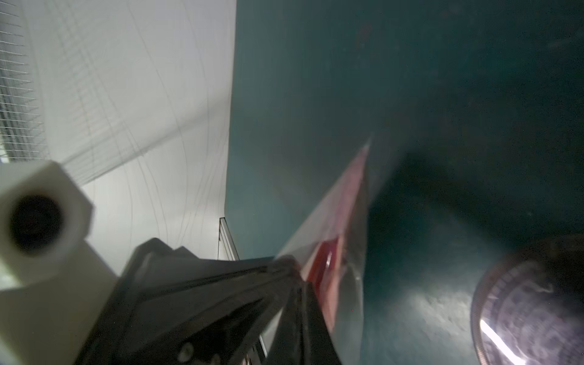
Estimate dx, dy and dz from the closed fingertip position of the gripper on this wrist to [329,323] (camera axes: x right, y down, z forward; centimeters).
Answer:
(1.7, 3.2, 3.3)

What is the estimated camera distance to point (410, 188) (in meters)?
0.130

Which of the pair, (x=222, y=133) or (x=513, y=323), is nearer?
(x=513, y=323)

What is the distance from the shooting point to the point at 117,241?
0.520m

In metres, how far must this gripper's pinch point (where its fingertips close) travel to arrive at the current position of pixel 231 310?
0.035

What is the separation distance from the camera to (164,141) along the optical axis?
48.0cm

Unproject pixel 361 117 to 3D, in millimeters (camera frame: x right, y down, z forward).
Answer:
(54, -46, 162)

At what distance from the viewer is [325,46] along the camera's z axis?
19.9 centimetres

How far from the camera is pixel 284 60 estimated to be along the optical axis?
0.267 metres

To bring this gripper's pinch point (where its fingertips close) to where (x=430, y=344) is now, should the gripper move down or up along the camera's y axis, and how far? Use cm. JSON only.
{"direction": "down", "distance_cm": 4.0}

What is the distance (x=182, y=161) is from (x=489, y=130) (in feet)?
1.840

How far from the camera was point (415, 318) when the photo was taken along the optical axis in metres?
0.128

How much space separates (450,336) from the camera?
11.2cm

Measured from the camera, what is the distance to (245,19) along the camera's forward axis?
0.405m

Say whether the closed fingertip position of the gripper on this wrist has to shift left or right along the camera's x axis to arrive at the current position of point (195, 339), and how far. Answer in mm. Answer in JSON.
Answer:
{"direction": "left", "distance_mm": 52}

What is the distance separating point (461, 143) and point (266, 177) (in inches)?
9.85

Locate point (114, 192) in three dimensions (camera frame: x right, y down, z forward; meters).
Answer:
(-0.418, 0.026, 0.475)

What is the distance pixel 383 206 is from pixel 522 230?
0.068m

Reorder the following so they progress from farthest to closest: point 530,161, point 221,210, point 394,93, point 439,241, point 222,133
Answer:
point 221,210
point 222,133
point 394,93
point 439,241
point 530,161

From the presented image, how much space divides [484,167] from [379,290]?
10.0 centimetres

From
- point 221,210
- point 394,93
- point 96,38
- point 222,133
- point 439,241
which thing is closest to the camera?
point 439,241

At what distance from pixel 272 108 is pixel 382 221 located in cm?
22.0

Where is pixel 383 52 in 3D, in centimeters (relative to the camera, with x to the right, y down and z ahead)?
(6.3, -8.5, 14.5)

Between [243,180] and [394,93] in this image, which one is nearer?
[394,93]

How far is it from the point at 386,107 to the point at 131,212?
1.989ft

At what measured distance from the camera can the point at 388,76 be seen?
142 mm

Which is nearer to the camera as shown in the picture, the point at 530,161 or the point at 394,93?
the point at 530,161
